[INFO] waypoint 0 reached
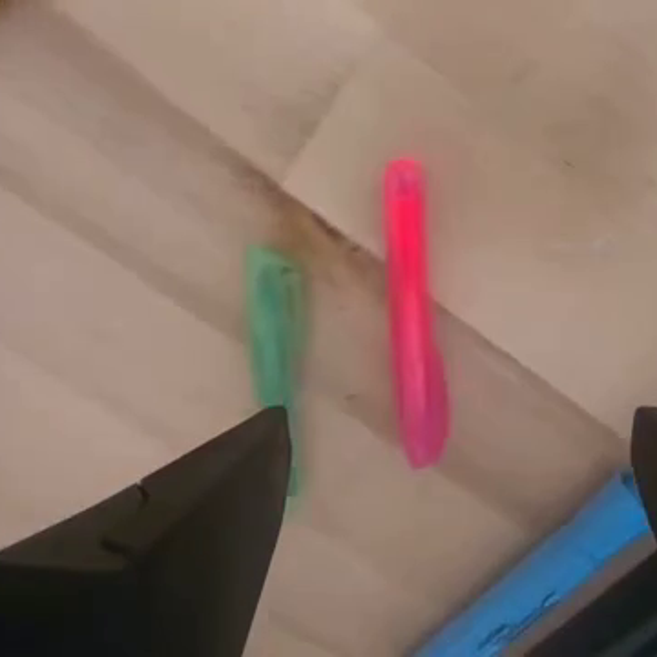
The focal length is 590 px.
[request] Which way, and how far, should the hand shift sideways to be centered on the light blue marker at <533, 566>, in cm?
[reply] Approximately 3.0 centimetres to the right.
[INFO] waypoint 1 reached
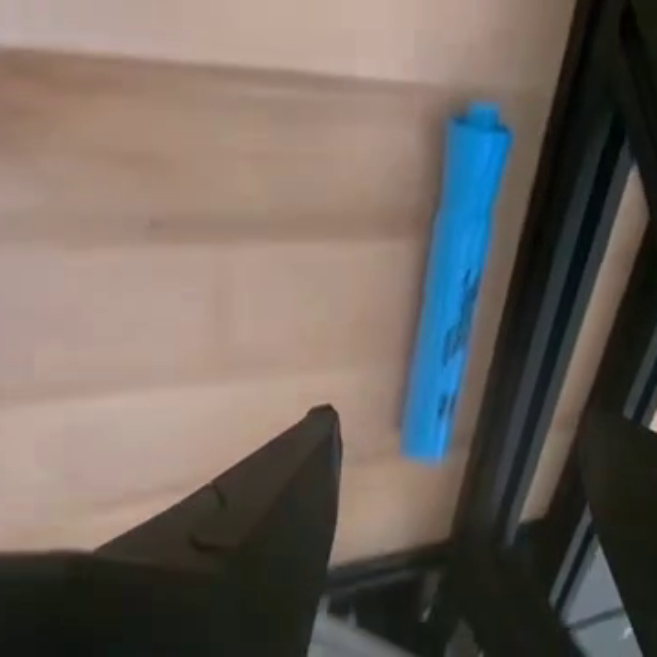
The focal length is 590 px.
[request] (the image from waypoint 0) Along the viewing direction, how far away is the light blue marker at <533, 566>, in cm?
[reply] Roughly 18.9 centimetres from the viewpoint.
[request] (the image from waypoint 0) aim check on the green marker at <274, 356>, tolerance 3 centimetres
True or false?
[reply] false
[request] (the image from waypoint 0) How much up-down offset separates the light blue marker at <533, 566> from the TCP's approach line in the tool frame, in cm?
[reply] 8.0 centimetres down in the wrist view.
